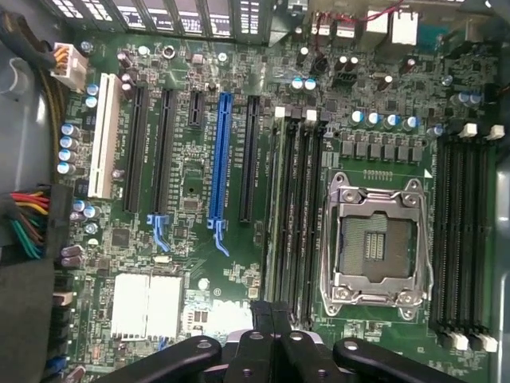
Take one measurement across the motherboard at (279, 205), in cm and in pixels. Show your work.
Physical size ≈ 30.4 cm
Endpoints: (74, 205), (492, 205)
Size in pixels = 492 - 74 = 418 px
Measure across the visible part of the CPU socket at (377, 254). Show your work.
Physical size ≈ 8.3 cm
Endpoints: (374, 305), (381, 189)
Size in pixels = √((381 - 374)² + (305 - 189)²) = 116 px
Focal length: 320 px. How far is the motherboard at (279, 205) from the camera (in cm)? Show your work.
Depth = focal length × physical size / size in pixels = 320 × 30.4 / 418 = 23.3 cm
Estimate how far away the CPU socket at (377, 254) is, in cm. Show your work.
Depth = focal length × physical size / size in pixels = 320 × 8.3 / 116 = 22.9 cm
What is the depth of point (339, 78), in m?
0.224
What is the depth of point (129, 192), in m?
0.220
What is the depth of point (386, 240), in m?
0.226
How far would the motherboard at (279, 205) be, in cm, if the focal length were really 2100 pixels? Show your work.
Depth = focal length × physical size / size in pixels = 2100 × 30.4 / 418 = 152.7 cm
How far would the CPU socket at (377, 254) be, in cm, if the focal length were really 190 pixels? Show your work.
Depth = focal length × physical size / size in pixels = 190 × 8.3 / 116 = 13.6 cm
